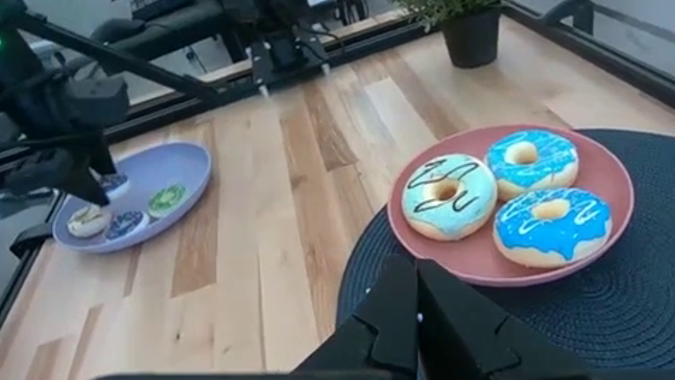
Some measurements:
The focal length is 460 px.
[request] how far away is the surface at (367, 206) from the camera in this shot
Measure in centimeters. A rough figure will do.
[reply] It's roughly 46 cm from the lens.
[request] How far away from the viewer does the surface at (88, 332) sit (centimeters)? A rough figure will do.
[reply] Close to 43 cm.
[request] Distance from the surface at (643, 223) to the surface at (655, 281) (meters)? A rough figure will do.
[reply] Close to 0.06 m.
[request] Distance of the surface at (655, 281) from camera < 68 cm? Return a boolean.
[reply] True
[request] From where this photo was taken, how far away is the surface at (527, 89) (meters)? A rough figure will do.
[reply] The depth is 0.54 m.
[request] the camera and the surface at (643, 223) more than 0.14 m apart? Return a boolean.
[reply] True
